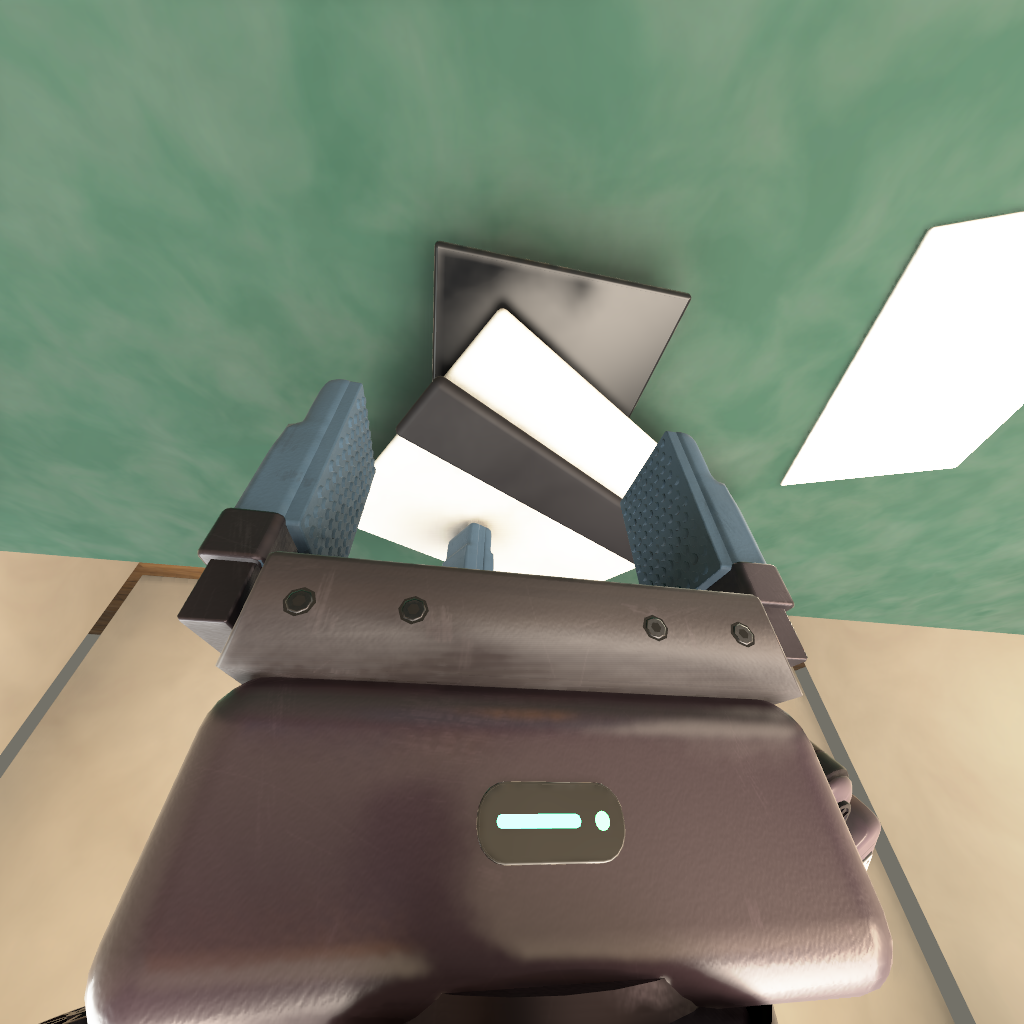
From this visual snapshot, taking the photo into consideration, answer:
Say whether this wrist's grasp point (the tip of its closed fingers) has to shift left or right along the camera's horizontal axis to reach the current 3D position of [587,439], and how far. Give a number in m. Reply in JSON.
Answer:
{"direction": "right", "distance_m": 0.047}

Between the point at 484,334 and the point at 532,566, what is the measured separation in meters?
0.24

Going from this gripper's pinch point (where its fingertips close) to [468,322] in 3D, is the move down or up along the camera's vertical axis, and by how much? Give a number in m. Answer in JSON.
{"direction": "up", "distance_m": 0.072}

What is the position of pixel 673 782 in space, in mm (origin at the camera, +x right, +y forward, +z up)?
(23, 52, -38)

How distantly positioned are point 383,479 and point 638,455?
17.5cm

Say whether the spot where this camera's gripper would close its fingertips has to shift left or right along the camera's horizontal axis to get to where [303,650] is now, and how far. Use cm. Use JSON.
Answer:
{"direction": "left", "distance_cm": 3.1}

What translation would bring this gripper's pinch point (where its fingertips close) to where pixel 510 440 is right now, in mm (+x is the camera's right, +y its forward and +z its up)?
(-1, 92, 22)

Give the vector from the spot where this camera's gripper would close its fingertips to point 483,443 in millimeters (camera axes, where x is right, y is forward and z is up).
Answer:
(-17, 94, 20)

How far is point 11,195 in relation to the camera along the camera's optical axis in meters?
0.17

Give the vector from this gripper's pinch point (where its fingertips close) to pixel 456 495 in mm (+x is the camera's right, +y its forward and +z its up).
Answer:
(-41, 147, -9)

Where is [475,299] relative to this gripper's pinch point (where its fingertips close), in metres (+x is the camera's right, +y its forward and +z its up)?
(-0.017, 0.045, 0.079)

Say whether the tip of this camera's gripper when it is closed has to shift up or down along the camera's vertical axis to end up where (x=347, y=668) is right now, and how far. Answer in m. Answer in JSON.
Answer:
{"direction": "down", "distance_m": 0.044}

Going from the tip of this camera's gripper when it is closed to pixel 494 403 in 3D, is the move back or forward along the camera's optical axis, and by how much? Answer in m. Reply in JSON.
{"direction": "forward", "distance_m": 0.080}

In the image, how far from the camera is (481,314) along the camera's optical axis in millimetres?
180

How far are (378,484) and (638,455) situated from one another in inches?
7.12

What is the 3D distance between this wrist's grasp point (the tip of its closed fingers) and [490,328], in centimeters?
8.1

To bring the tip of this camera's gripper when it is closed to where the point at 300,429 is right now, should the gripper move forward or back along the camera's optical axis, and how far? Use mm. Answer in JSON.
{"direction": "back", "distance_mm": 38}

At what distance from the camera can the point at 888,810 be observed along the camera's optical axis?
1.68 m

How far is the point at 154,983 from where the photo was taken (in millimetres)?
35

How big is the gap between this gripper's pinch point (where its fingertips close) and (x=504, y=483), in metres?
0.12
